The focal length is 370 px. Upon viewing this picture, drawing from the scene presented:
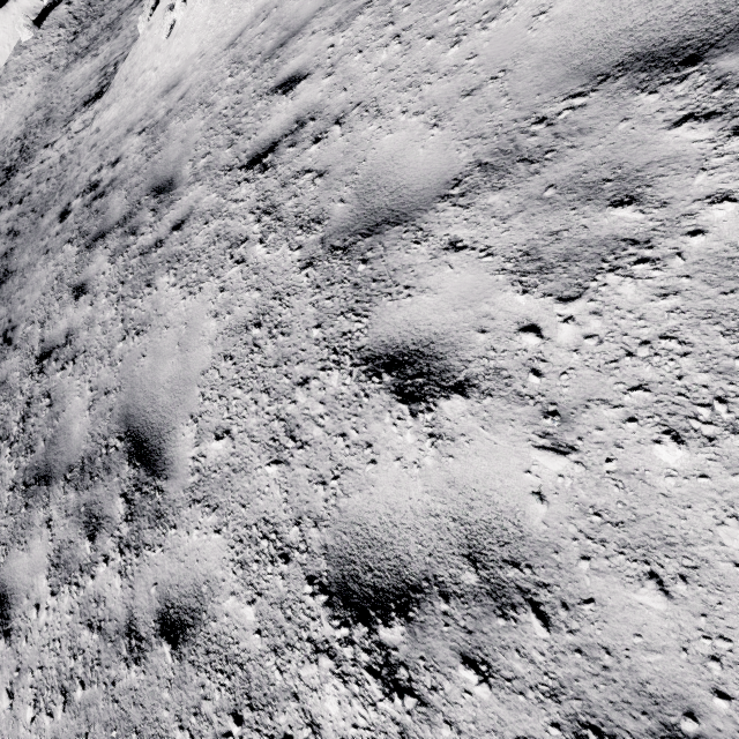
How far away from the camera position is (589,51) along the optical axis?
2025 millimetres

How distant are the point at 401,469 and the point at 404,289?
1016 millimetres

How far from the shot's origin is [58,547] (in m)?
3.09

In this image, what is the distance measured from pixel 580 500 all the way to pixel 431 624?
0.76m

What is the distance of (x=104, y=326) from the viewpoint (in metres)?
4.46

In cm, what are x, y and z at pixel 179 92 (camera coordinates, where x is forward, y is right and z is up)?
(699, -359, 523)

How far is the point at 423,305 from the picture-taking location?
2.03 metres

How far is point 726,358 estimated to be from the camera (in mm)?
1274

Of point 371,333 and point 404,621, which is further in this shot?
point 371,333

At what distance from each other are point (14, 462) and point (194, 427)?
3.17 m

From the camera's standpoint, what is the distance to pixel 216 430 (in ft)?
8.54

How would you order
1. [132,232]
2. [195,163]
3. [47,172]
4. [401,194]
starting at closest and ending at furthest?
[401,194]
[195,163]
[132,232]
[47,172]

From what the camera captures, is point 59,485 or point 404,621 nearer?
point 404,621

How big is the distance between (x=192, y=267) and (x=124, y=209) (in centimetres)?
332

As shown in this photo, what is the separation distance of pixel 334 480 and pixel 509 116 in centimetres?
234

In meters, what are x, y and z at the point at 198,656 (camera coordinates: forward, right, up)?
(2.01, -0.93, -1.56)

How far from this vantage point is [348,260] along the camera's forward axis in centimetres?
251

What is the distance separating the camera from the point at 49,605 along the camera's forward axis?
2.87 m

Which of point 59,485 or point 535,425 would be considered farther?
point 59,485

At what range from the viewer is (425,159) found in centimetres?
246

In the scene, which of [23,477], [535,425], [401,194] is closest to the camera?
[535,425]

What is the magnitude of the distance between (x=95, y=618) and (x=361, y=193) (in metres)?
3.54

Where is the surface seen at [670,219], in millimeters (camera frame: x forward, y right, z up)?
(1521, 1238, 615)
